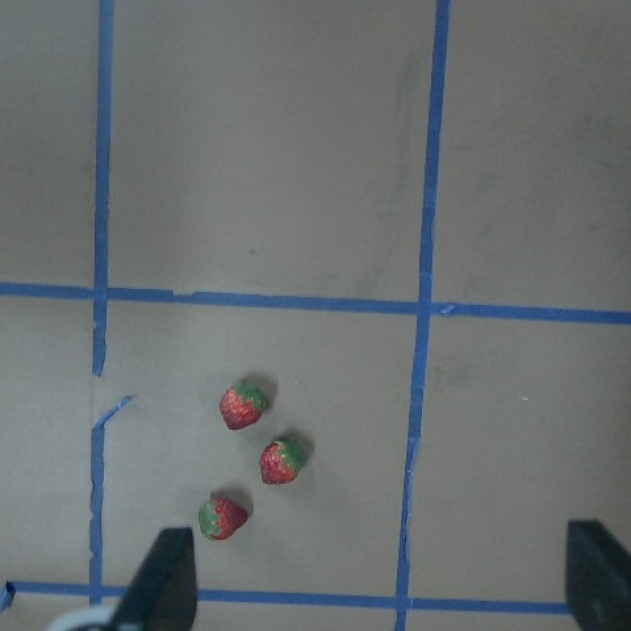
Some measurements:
For the strawberry at x=242, y=406, the width is 3 cm.
